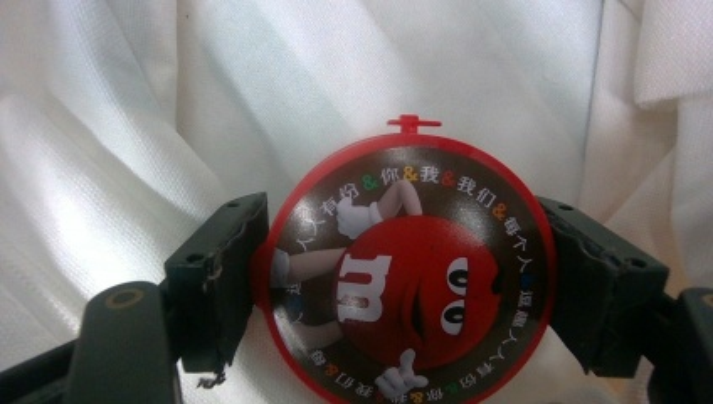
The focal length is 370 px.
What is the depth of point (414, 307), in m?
0.069
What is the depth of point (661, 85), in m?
0.111
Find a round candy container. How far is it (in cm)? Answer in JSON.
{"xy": [412, 273], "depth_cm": 6.8}
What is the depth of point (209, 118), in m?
0.141
